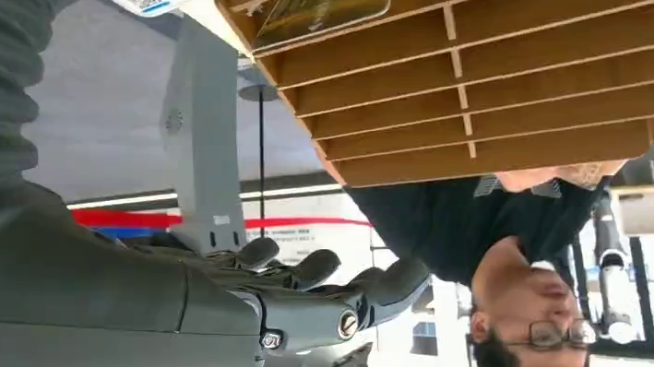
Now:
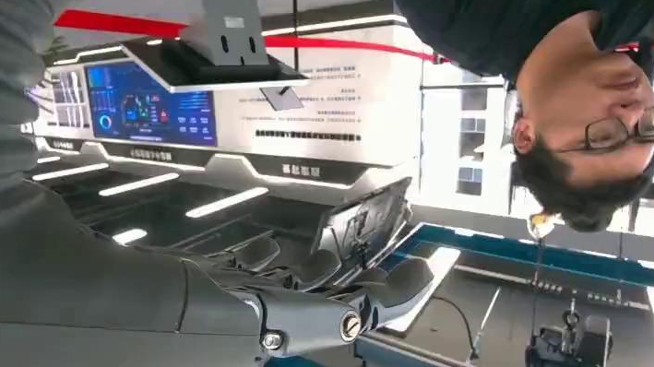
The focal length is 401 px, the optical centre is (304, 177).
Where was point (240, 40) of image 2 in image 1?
[226, 235]
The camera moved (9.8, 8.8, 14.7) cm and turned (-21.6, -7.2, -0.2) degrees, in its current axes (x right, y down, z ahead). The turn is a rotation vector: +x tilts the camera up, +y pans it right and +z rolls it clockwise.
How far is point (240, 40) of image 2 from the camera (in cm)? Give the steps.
Match in image 1: (226, 235)
Lens distortion: small
Corrected for the turn = (226, 235) rotated by (21.6, 7.2, 0.2) degrees = (277, 82)
Shift in y = 82 − 40 = 42 px
Pixels from centre = 82 − 177 = -95 px
Depth = (focal length × move down − pixels from centre × move ahead) ÷ shift = (401 × 8.8 − (-95) × 14.7) ÷ 42 = (3528.8 − (-1396.5)) ÷ 42 = 4925.3 ÷ 42 = 117.3 cm
